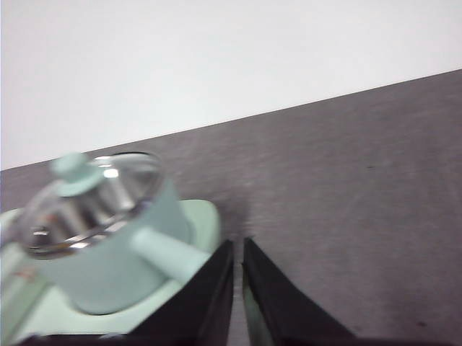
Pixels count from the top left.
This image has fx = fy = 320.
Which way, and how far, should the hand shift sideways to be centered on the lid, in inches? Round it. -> Left: 5 inches
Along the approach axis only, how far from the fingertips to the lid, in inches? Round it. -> 7 inches
